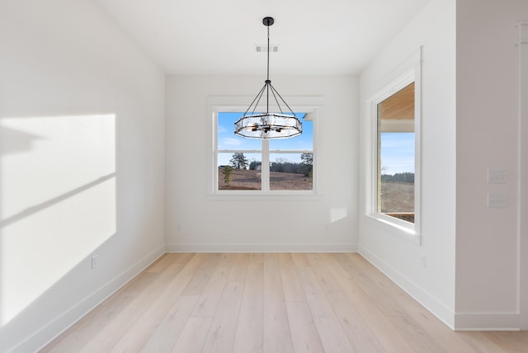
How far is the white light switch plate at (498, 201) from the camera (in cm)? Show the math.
Edge pixels: (487, 200), (507, 200)
Real size: about 16.6 cm
Apparent size = 507 - 487 = 20 px
Focal length: about 270 px
Depth = focal length * real size / apparent size = 270 * 16.6 / 20 = 224.1 cm
